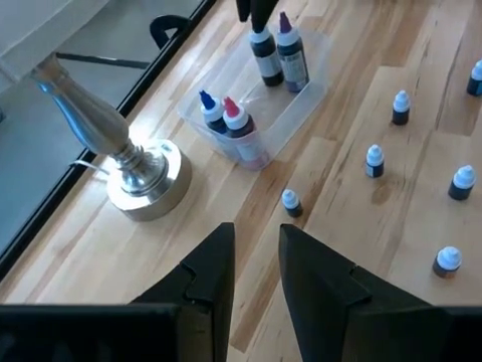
Robot, how far forward along the tool axis is the white cap at pixel (x=448, y=256) from your fingertips?
a) 303mm
b) 1221mm
c) 151mm
d) 608mm
c) 151mm
Left/right offset of the white cap at pixel (x=448, y=256) with respect to the end effector?
a) 182mm right
b) 182mm left
a) 182mm right
Which direction, up or down in its own view, must the hand go to point right at the white cap at pixel (x=448, y=256)?
a) down
b) up
a) down
